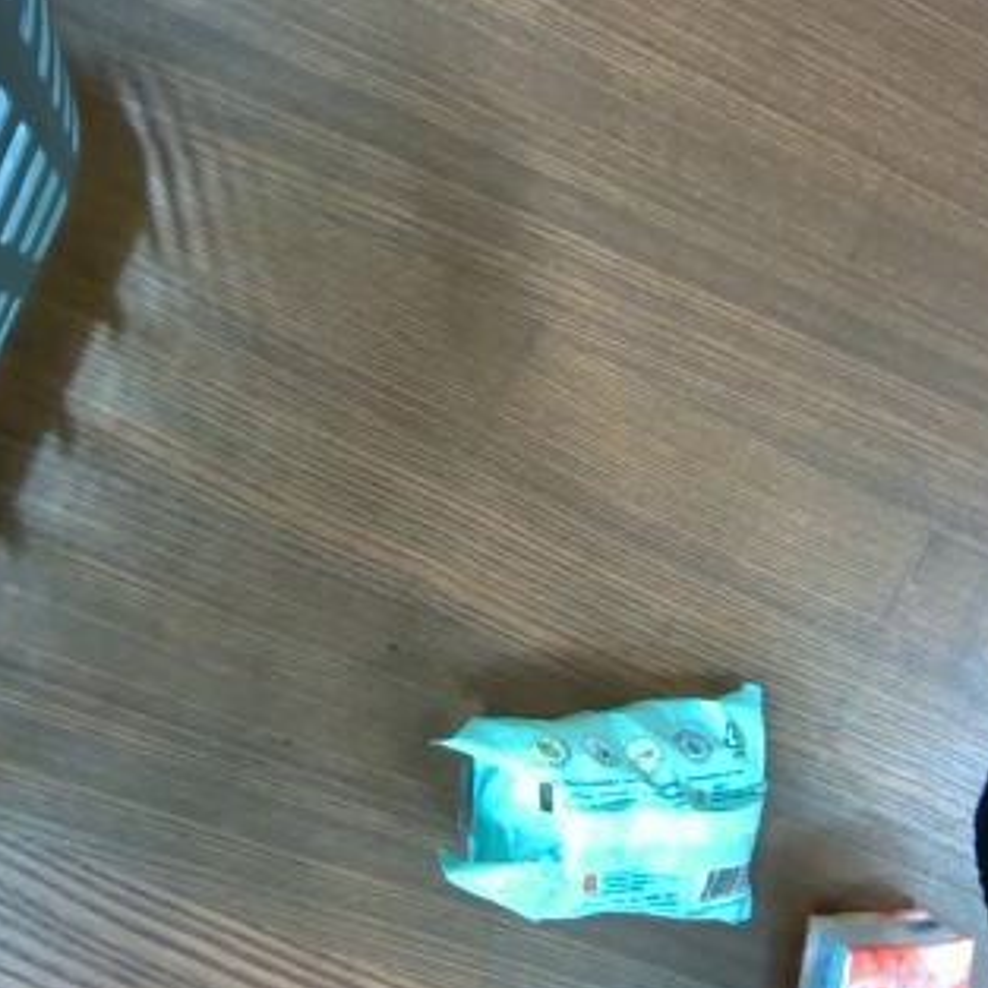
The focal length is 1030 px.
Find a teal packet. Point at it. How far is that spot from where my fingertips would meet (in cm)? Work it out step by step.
Where the fingertips would meet: at (467, 807), depth ~ 9.5 cm
Teal packet: at (610, 809), depth ~ 31.5 cm
Forward = object depth - fingertip depth = 31.5 - 9.5 = 22.0 cm
Right of the fingertips ~ 4.2 cm
Down from the fingertips ~ 7.8 cm
Straight-line distance = sqrt(forward**2 + right**2 + down**2) = sqrt(22.0**2 + 4.2**2 + 7.8**2) = 23.7 cm
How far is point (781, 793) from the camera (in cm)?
36.5
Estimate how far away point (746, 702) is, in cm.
34.8
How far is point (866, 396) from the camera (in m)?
0.364
